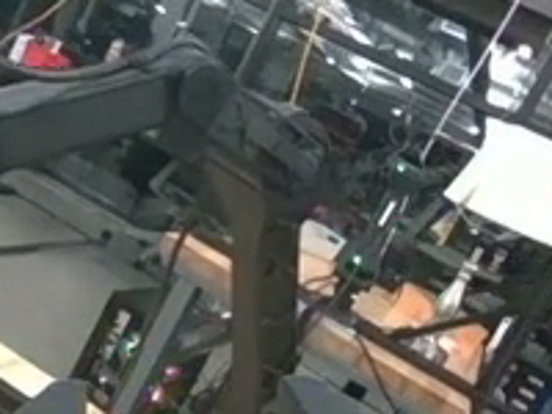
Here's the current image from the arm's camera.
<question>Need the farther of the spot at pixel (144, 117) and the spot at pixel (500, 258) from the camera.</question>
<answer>spot at pixel (500, 258)</answer>
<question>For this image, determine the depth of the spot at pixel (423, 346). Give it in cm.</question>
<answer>229</answer>
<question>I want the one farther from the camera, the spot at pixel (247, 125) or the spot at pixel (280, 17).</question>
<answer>spot at pixel (280, 17)</answer>
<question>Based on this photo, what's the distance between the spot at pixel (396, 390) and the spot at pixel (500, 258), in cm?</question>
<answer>51</answer>
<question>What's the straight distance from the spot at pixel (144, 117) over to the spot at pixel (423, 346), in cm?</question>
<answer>185</answer>
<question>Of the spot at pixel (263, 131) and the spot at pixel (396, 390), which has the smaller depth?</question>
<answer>spot at pixel (263, 131)</answer>
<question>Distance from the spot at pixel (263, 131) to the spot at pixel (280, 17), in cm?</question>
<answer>415</answer>
